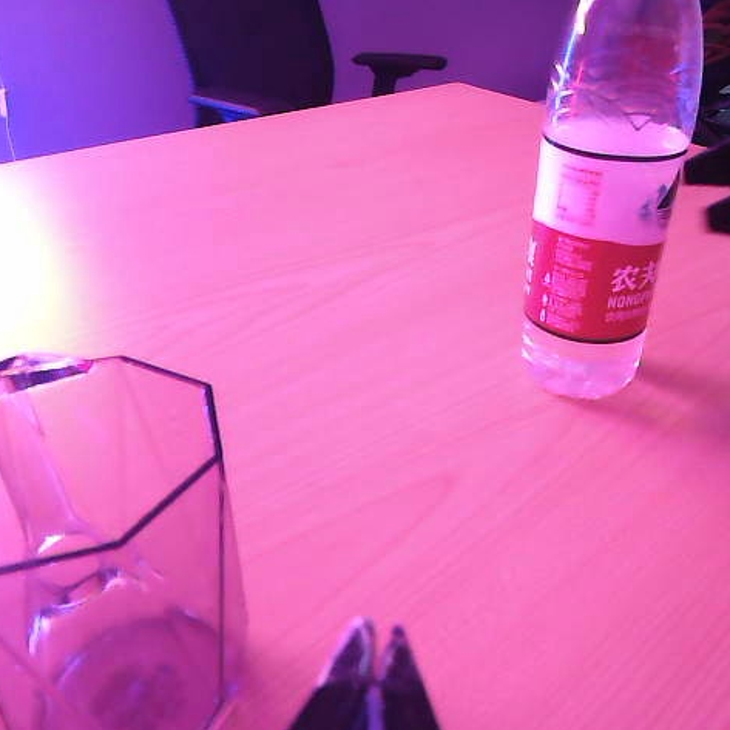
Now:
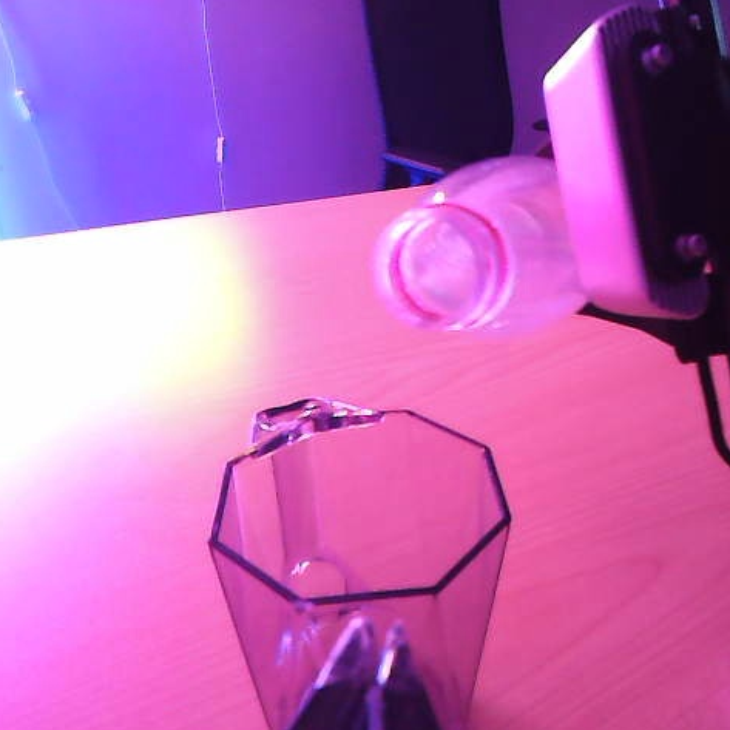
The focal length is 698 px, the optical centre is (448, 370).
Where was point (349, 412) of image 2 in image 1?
[56, 365]
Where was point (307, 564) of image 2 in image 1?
[59, 538]
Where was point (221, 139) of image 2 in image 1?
[2, 91]
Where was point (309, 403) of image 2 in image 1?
[17, 360]
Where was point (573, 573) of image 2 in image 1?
[364, 504]
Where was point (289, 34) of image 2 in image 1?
out of view
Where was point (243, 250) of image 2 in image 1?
[5, 206]
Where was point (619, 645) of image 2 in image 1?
[407, 567]
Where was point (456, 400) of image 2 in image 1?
[249, 346]
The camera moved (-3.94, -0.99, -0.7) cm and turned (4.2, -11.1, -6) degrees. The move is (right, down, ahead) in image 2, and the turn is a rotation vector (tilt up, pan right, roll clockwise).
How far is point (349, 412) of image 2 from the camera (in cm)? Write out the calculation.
Match in image 1: (56, 365)
Lens distortion: small
With the camera's turn undone = (56, 365) rotated by (-4.2, 11.1, 6) degrees = (218, 384)
Shift in x = 218 − 349 = -131 px
Pixels from centre = 218 − 448 = -230 px
Depth = (focal length × move right − pixels from centre × move ahead) ÷ shift = (698 × (-3.94) − (-230) × (-0.7)) ÷ (-131) = (-2750.12 − 161) ÷ (-131) = -2911.12 ÷ (-131) = 22.2 cm
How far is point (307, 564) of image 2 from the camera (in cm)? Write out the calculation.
Match in image 1: (59, 538)
Lens distortion: small
With the camera's turn undone = (59, 538) rotated by (-4.2, 11.1, 6) degrees = (199, 544)
Shift in x = 199 − 307 = -108 px
Pixels from centre = 199 − 448 = -249 px
Depth = (focal length × move right − pixels from centre × move ahead) ÷ shift = (698 × (-3.94) − (-249) × (-0.7)) ÷ (-108) = (-2750.12 − 174.3) ÷ (-108) = -2924.42 ÷ (-108) = 27.1 cm
